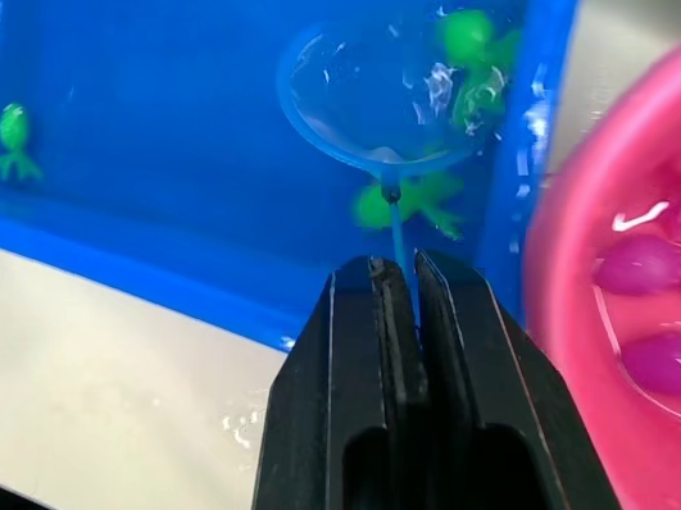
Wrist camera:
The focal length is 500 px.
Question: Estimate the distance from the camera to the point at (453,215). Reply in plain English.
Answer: The depth is 159 mm.

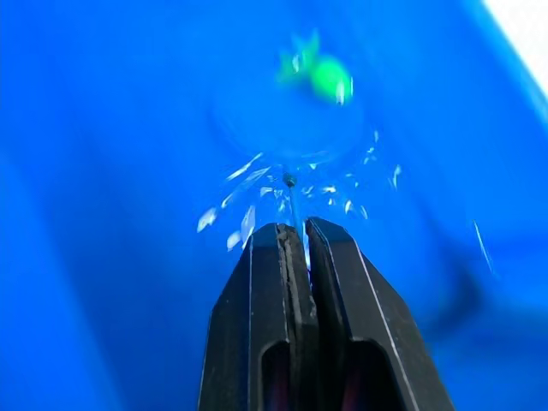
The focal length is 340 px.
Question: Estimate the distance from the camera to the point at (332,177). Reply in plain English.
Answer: The depth is 153 mm.

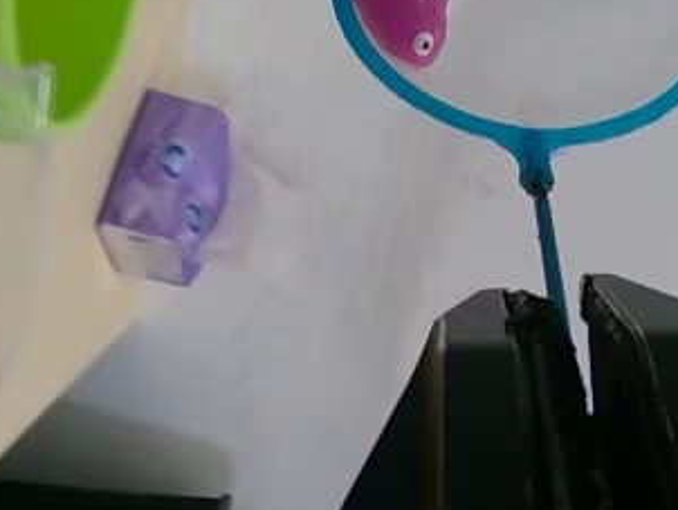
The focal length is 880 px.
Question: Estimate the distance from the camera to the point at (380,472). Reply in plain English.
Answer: The depth is 66 mm.

